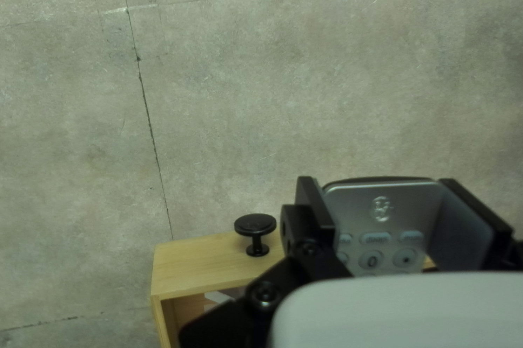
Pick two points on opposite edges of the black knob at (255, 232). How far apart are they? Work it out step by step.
True span ≈ 3.1 cm
Endpoints: (255, 213), (255, 256)
Span in the image = 256 - 213 = 43 px
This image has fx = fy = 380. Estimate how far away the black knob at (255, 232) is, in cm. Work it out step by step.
Distance = focal length × true span / span in the image = 380 × 3.1 / 43 = 27.4 cm
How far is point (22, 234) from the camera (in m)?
0.39
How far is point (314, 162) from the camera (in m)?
0.39
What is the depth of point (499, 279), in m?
0.08
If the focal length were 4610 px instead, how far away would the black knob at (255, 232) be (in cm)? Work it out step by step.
Distance = focal length × true span / span in the image = 4610 × 3.1 / 43 = 332.3 cm
